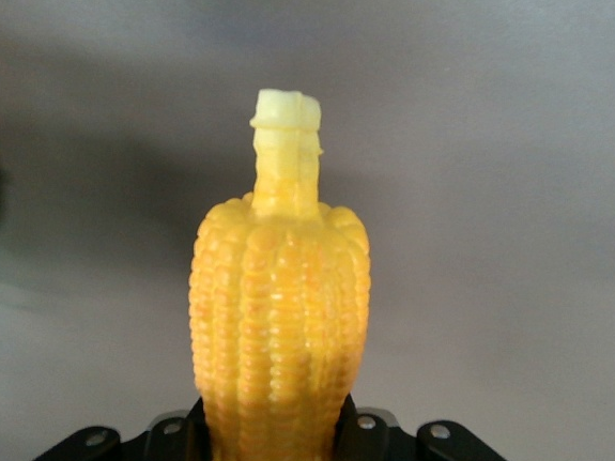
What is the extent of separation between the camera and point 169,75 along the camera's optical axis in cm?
24.0

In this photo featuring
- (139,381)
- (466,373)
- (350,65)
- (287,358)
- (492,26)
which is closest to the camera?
(287,358)

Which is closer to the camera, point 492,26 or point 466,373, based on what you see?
point 492,26

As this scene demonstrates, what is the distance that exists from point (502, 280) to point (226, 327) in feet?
0.68

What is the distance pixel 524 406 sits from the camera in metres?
0.31

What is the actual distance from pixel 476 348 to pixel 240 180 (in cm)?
20.3

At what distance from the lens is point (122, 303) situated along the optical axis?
14.16 inches

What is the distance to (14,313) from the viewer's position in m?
0.41

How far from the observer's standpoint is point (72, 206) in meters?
0.31

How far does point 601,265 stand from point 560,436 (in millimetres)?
167

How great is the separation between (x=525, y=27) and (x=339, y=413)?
7.28 inches

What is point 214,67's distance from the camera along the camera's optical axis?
0.23 m

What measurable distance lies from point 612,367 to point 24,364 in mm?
557

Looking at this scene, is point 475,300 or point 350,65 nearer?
point 350,65

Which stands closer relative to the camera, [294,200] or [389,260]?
[294,200]

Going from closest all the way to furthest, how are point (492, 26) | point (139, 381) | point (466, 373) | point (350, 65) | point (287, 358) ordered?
point (287, 358) < point (492, 26) < point (350, 65) < point (466, 373) < point (139, 381)

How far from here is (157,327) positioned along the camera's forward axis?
14.43 inches

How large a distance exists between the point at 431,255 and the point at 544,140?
3.59 inches

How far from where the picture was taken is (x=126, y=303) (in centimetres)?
35.9

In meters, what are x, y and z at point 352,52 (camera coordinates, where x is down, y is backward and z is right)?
(-0.090, -0.211, 0.023)

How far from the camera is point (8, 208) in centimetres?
33.0

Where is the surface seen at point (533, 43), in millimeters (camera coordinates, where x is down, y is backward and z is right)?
(-87, -191, 104)

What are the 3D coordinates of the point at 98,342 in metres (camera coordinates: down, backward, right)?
(0.110, -0.401, -0.204)
